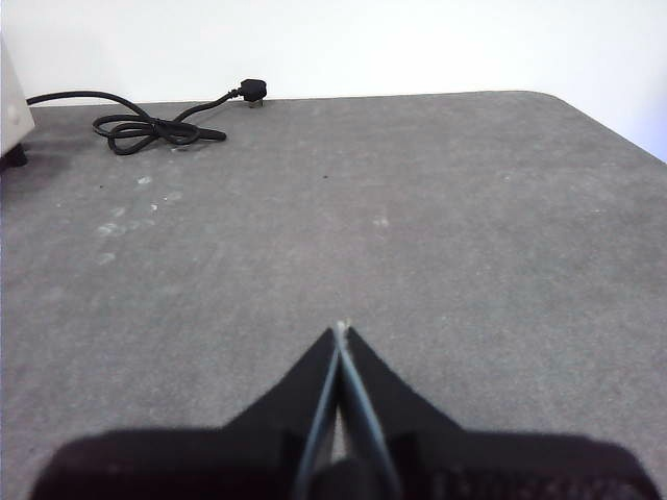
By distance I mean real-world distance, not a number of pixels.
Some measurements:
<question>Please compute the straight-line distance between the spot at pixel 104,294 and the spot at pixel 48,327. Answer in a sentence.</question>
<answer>Between the spot at pixel 104,294 and the spot at pixel 48,327, the distance is 4.0 centimeters.</answer>
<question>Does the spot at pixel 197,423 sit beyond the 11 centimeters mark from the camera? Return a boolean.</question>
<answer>True</answer>
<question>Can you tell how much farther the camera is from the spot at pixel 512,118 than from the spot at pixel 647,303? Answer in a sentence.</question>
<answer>Along the optical axis, the spot at pixel 512,118 lies beyond the spot at pixel 647,303 by 32.5 centimeters.</answer>
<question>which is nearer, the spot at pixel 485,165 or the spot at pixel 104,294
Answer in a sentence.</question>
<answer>Looking at the spot at pixel 485,165 and the spot at pixel 104,294, the camera sits closer to the spot at pixel 104,294.</answer>
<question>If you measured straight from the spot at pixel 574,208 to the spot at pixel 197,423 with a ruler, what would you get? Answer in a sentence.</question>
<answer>From the spot at pixel 574,208 to the spot at pixel 197,423 it is 36.6 centimeters.</answer>
